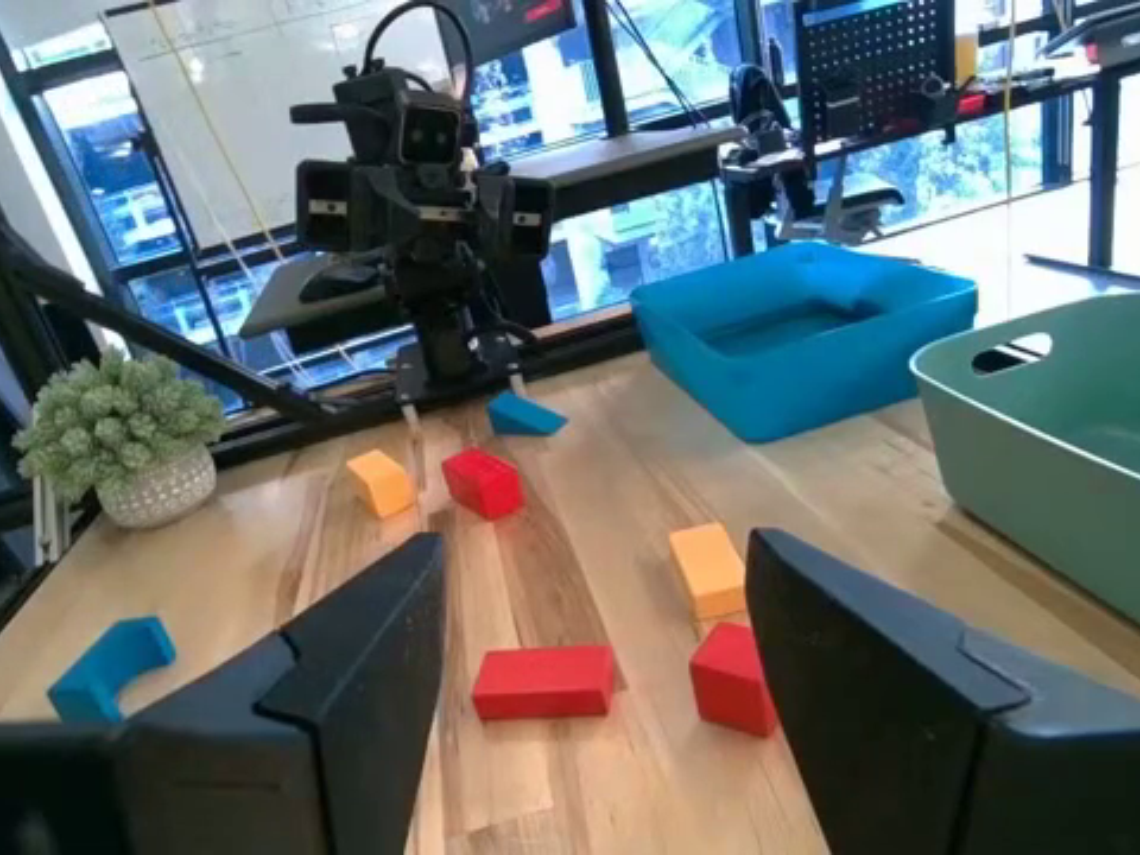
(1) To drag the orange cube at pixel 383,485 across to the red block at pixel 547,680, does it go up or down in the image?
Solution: down
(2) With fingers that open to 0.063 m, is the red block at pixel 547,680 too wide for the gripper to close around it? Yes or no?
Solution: no
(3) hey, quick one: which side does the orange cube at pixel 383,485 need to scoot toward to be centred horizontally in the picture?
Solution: right
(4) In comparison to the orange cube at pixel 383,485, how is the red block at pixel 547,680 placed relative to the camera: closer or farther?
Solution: closer
